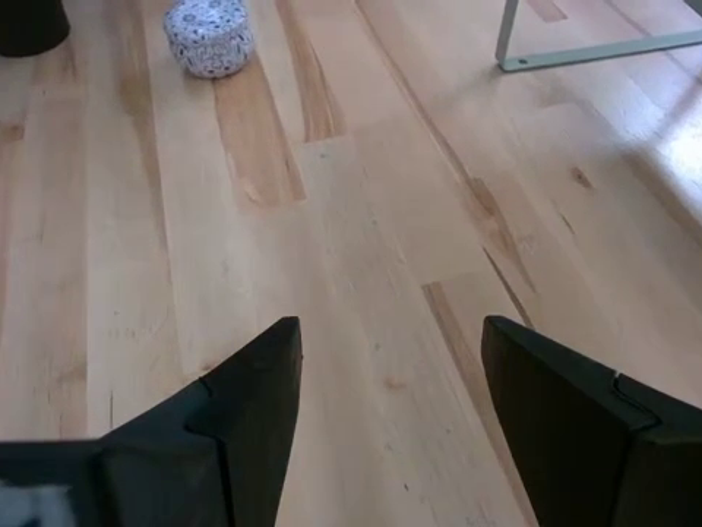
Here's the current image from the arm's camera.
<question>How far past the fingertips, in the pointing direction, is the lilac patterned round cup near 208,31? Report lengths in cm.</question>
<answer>Approximately 27.4 centimeters.</answer>
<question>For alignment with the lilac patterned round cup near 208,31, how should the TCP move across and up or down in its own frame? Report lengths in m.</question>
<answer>Left by 0.117 meters / up by 0.090 meters.</answer>
